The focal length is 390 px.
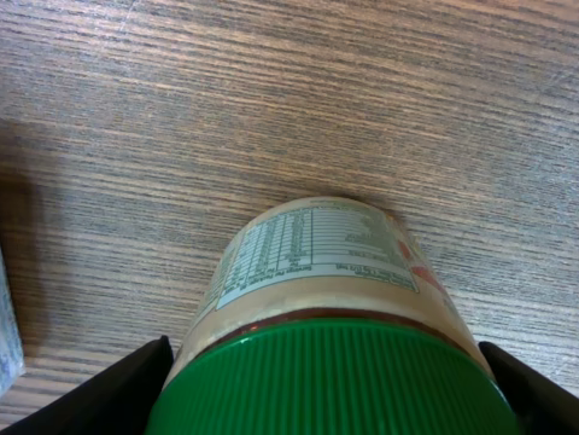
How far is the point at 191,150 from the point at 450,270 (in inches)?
3.51

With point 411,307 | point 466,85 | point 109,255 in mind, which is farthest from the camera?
point 109,255

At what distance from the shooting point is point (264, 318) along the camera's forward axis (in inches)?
2.67

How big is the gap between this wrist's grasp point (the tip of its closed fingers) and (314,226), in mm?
33

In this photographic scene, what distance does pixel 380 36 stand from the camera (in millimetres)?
101

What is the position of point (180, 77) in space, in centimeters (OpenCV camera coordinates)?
(-2.9, -3.8, 10.8)

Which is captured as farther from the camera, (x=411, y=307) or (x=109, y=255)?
(x=109, y=255)

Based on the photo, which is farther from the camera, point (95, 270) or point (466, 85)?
point (95, 270)

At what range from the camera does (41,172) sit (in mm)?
120

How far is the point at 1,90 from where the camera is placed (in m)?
0.112

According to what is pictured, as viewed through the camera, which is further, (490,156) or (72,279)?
(72,279)

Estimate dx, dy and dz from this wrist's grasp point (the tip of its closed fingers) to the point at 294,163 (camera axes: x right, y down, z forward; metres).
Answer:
(-0.006, -0.050, 0.020)

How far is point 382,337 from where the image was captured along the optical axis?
2.45 inches

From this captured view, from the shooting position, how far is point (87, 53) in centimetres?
10.7

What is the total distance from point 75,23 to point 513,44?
115mm

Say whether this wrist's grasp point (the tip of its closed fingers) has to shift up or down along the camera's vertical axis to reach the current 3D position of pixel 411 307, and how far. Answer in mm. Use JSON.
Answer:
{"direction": "up", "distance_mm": 18}

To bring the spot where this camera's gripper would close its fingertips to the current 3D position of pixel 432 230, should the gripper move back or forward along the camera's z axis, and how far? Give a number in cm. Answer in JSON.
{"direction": "forward", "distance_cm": 2.5}

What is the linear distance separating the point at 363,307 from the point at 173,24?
8.6 centimetres

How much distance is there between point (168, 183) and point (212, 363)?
6.8 cm

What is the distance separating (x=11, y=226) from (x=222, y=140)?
0.072 meters

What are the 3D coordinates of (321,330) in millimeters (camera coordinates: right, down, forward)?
(5, 18, 63)

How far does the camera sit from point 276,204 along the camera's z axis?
11.9 centimetres

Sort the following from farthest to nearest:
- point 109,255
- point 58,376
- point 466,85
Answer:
1. point 58,376
2. point 109,255
3. point 466,85

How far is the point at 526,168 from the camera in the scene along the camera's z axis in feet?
0.363

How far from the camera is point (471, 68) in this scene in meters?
0.102

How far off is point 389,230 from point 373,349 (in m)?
0.050

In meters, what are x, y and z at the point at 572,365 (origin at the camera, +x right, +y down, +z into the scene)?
(0.105, 0.055, 0.136)
